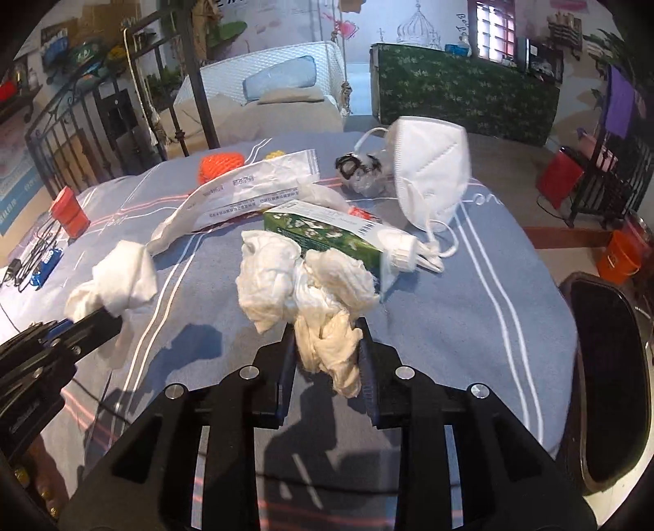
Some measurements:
How far into the scene is point (287, 172), counting from the camera? I need it in inches. -> 10.4 inches
which is nearer, point (307, 243) or point (251, 369) -> point (251, 369)
What's the as-the-crow-flies distance from point (345, 457) to point (261, 159)? I need it in inches. -> 17.1 inches
Relative to point (345, 457), how far back does point (324, 52) sit? I need it in inches. -> 44.2 inches
